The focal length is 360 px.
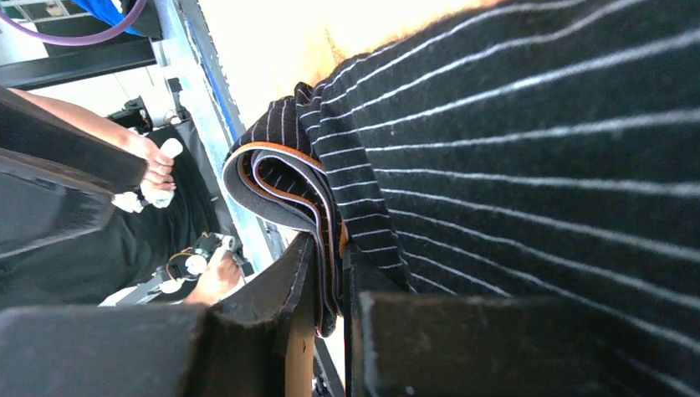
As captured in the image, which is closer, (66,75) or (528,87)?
(528,87)

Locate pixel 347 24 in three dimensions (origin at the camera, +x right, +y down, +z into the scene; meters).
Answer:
(-0.001, -0.050, 0.102)

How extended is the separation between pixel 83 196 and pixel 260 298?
0.060 metres

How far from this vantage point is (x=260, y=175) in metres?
0.125

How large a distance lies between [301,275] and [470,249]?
0.161 feet

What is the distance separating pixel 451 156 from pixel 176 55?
2.164 ft

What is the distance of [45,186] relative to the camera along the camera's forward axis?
0.095 meters

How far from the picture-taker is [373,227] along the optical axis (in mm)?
107

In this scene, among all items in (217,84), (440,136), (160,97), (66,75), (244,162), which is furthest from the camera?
(66,75)

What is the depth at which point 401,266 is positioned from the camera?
102mm

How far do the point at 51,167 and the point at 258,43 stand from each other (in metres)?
0.114

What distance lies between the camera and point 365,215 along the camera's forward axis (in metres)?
0.107

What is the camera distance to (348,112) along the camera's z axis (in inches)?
3.85

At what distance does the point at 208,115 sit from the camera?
1.571ft

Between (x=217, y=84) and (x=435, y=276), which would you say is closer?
(x=435, y=276)

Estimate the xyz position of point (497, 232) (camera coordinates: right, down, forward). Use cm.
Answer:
(2.5, 0.6, 6.1)

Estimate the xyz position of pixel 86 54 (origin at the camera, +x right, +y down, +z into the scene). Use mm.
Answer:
(-3343, -1830, 4459)

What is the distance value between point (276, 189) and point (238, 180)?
0.014 metres

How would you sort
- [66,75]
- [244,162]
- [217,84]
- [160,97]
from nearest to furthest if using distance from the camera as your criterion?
1. [244,162]
2. [217,84]
3. [160,97]
4. [66,75]

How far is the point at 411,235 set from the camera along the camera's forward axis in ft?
0.291

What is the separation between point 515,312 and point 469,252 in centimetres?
3.7

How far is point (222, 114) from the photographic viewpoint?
376 millimetres
